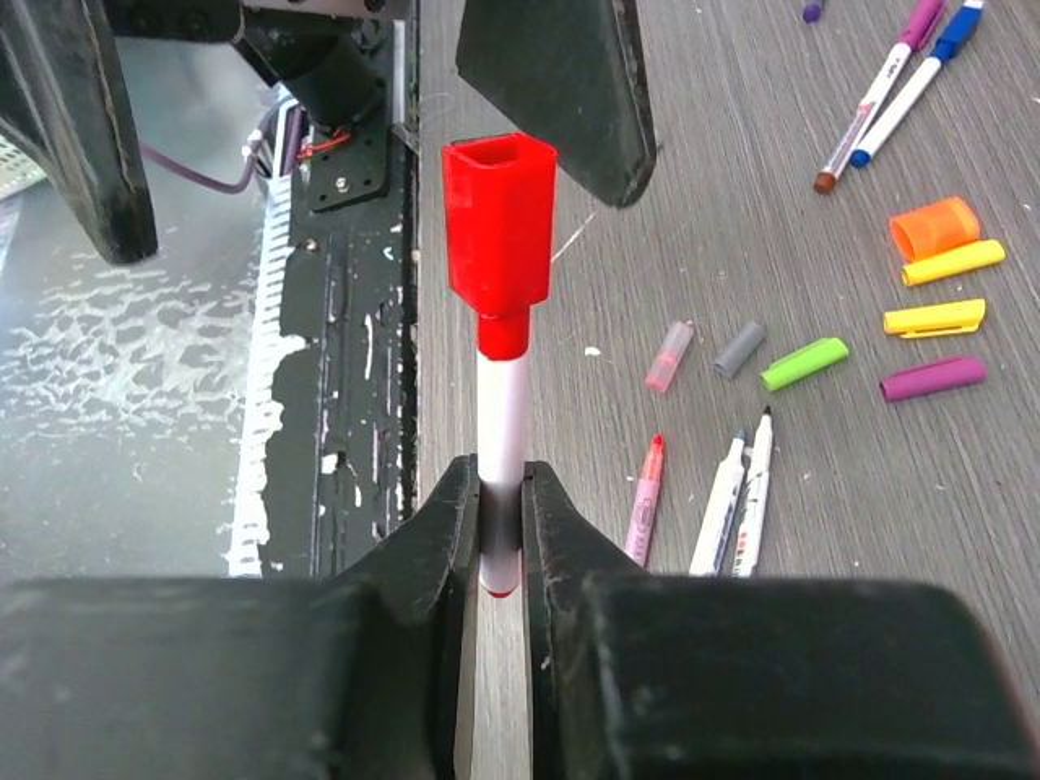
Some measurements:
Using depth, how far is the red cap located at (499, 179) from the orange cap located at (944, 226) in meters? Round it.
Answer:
approx. 0.32 m
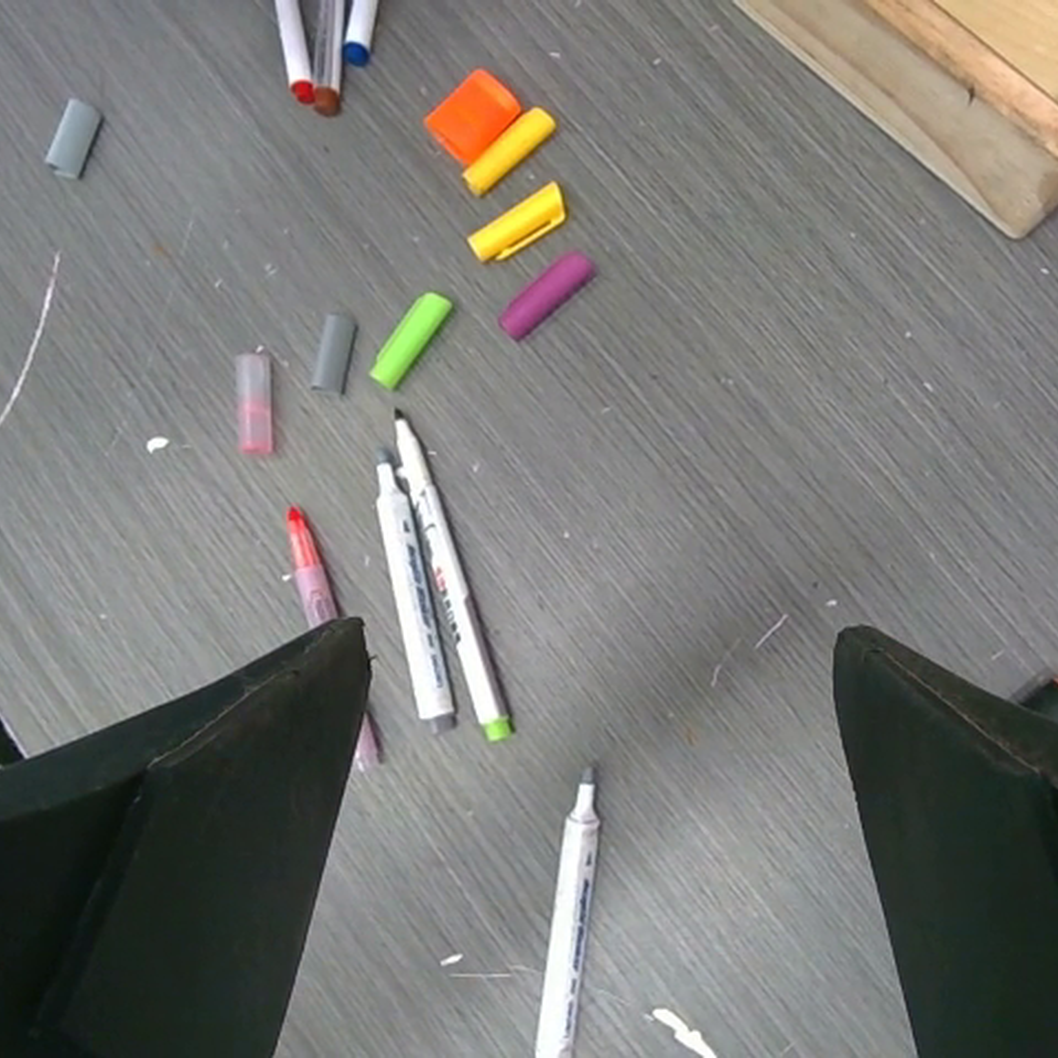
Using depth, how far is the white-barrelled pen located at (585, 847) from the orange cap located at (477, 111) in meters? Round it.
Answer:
approx. 0.29 m
